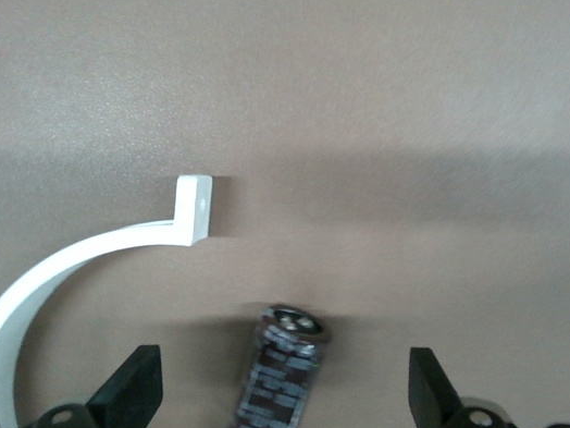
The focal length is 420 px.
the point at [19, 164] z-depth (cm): 17.6
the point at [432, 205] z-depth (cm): 17.5
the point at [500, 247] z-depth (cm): 17.7
